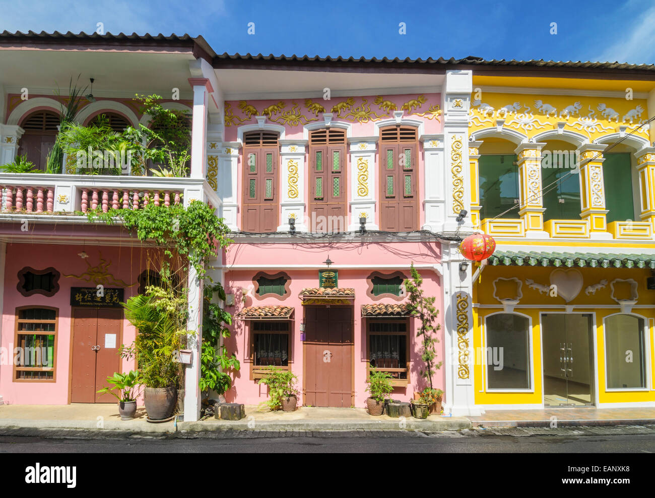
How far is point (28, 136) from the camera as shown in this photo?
1138 centimetres

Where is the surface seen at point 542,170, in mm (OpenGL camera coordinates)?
(5806, 2105, -11539)

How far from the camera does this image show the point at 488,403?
10445 mm

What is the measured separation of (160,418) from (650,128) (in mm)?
14067

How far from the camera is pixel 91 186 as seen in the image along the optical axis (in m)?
9.33

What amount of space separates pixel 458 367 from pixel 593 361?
3760mm

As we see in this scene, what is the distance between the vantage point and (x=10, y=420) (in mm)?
9039

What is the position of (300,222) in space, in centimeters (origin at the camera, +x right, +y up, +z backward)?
(-71, 69, -1102)

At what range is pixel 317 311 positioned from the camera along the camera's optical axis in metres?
10.7

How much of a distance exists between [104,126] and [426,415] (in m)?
10.5

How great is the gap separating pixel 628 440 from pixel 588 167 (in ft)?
21.4

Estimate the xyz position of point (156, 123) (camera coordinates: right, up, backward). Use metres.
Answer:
(-4.40, 3.24, -11.04)

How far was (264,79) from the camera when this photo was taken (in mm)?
10844

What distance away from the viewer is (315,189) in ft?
36.4

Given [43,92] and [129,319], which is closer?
[129,319]

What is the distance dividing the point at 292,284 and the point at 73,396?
5.98 m

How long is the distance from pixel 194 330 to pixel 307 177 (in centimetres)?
474

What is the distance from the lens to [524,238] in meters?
10.8

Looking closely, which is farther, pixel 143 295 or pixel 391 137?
pixel 391 137

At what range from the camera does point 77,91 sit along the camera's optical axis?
36.3 ft

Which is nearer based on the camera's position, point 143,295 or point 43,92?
point 143,295
